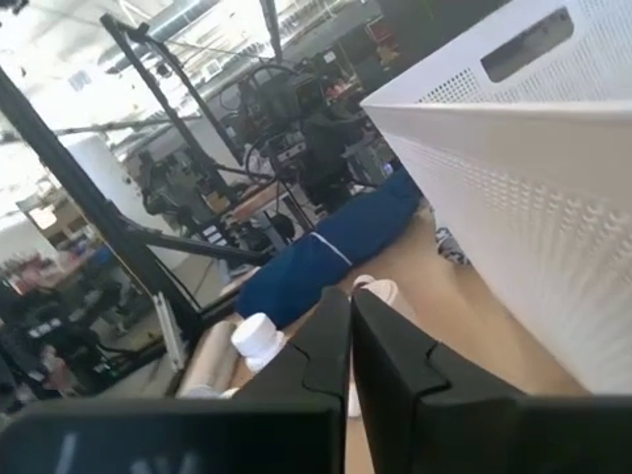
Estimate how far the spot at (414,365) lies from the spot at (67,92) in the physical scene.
4.657 m
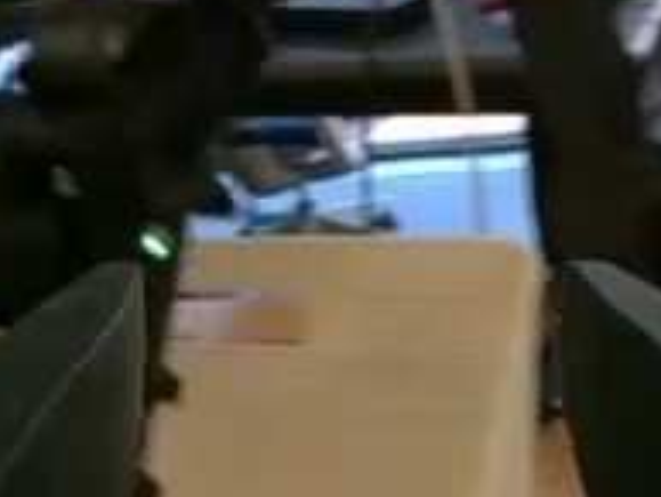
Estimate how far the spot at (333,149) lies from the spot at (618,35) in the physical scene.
1.866 m
